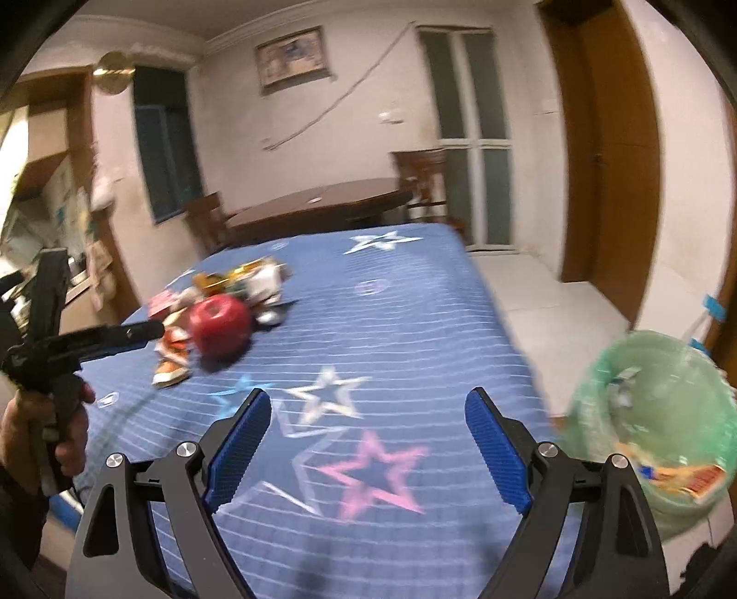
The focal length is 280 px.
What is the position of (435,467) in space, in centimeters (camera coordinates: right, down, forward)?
(4.6, 10.2, 16.4)

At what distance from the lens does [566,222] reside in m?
1.59

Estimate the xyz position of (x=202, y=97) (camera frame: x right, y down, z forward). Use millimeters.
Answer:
(-1508, -1987, 1698)

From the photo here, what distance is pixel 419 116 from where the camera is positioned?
1837 mm

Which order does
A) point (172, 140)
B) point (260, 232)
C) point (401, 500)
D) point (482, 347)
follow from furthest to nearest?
point (172, 140) > point (260, 232) > point (482, 347) > point (401, 500)

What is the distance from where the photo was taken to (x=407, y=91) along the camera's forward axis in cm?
173.3

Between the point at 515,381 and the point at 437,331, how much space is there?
0.10m

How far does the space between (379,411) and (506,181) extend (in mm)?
2555

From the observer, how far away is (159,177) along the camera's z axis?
4.853 ft

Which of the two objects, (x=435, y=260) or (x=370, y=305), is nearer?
(x=370, y=305)

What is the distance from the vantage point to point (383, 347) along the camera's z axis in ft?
0.95

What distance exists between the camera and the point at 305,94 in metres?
1.77

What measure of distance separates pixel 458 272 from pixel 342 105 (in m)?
2.16

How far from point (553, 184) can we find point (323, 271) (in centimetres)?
210.0

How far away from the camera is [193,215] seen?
1677mm

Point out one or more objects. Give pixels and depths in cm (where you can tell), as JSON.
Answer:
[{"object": "dark wooden table", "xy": [323, 203], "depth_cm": 121.9}, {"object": "green-lined trash bin", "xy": [654, 415]}, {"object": "cloth", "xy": [415, 323], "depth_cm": 31.7}]

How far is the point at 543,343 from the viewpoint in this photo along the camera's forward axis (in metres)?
1.30

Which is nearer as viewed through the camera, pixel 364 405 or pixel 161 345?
pixel 364 405
